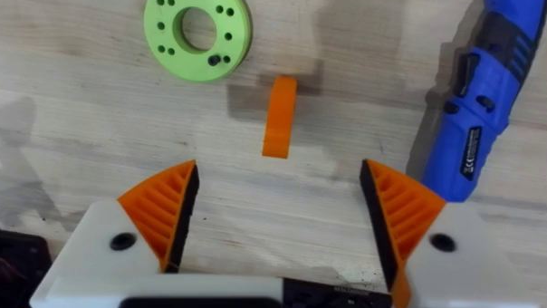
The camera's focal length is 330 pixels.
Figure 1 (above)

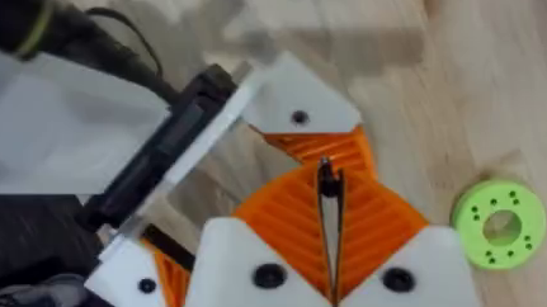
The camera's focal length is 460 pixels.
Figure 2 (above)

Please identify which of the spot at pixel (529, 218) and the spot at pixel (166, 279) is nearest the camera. The spot at pixel (166, 279).
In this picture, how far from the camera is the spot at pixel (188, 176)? Around 441 mm.
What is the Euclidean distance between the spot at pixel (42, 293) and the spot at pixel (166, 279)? Around 1340 mm.
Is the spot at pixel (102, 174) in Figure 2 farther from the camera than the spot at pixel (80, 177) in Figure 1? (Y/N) N.
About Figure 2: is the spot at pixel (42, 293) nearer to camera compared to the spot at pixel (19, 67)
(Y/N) N.
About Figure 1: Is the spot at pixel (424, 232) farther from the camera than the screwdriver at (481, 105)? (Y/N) N.
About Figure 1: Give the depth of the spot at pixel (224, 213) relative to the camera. Around 384 mm.
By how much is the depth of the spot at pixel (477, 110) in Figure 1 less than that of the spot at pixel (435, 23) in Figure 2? 131 mm.
